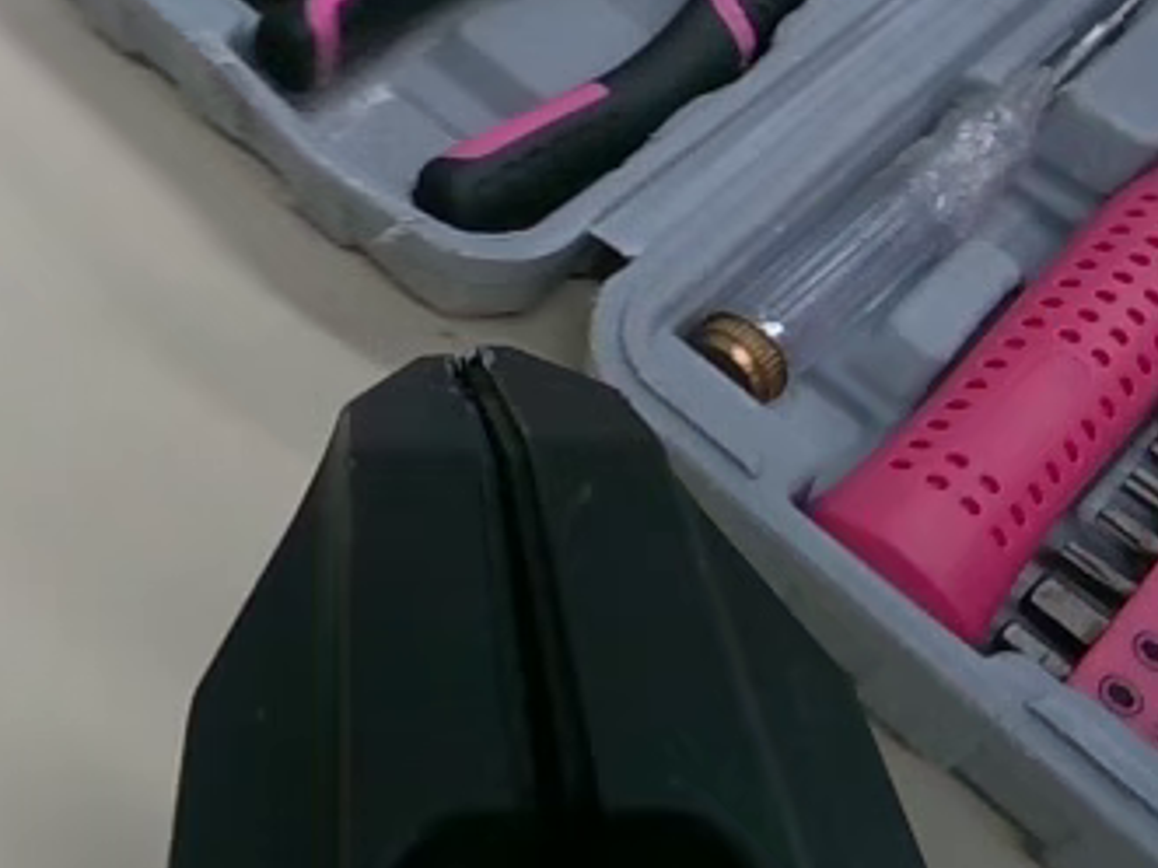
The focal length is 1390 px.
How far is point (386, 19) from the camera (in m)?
0.21
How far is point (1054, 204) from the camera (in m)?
0.20
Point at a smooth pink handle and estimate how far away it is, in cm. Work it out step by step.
Location: (946, 509)
Opposite edges: (1010, 313), (1142, 422)
Size in the image = sqrt((1142 - 1010)^2 + (422 - 313)^2) = 171 px
Physical size ≈ 2.1 cm
Depth = focal length * physical size / size in the image = 1390 * 2.1 / 171 = 17.1 cm
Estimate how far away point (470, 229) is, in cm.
19.1
